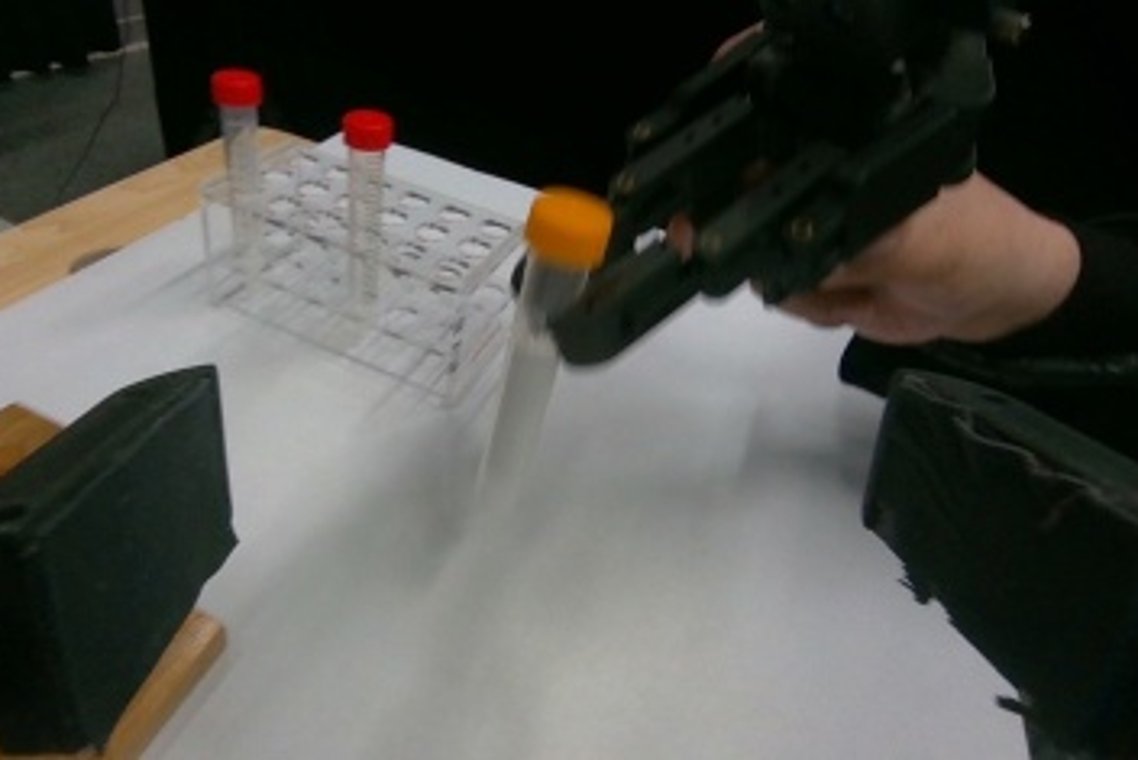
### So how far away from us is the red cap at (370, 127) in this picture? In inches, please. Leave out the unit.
12

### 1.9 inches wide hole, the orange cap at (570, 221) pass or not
Yes.

